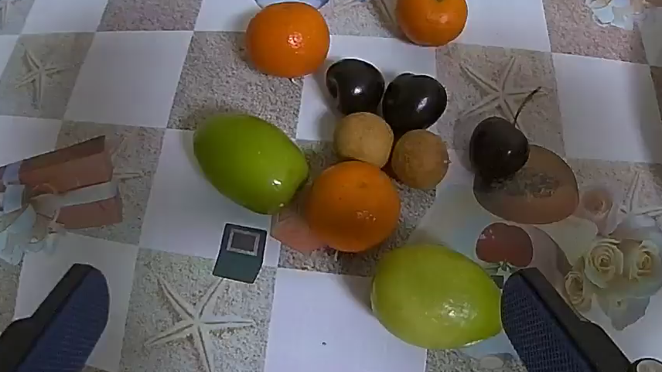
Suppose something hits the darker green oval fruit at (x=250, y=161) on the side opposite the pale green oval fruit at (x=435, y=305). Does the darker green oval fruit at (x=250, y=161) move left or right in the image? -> right
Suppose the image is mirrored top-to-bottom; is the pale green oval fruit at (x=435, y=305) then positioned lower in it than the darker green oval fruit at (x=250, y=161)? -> no
